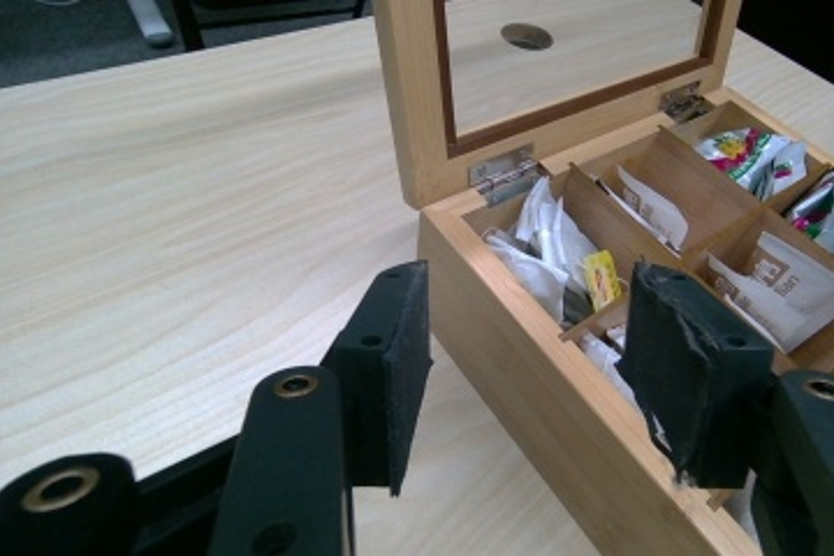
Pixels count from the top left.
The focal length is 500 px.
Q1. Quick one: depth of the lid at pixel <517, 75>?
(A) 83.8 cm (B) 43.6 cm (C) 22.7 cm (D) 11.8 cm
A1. C

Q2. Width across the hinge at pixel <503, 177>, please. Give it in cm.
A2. 2.0 cm

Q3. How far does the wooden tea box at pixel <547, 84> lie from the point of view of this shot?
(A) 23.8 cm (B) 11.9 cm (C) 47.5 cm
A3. A

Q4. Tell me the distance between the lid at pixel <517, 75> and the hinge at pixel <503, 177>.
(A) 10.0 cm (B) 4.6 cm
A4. B

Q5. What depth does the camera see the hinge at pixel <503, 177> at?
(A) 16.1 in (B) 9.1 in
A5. B

